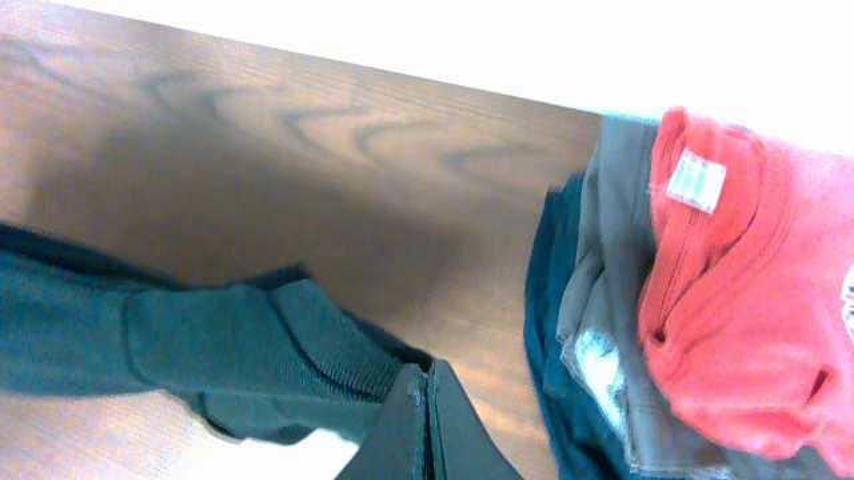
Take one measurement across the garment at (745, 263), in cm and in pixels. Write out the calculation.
Physical span ≈ 21.6 cm
Endpoints: (745, 129), (745, 449)
Apparent span = 449 − 129 = 320 px
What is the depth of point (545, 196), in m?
0.444
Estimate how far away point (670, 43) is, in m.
0.374
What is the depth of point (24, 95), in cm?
55.3
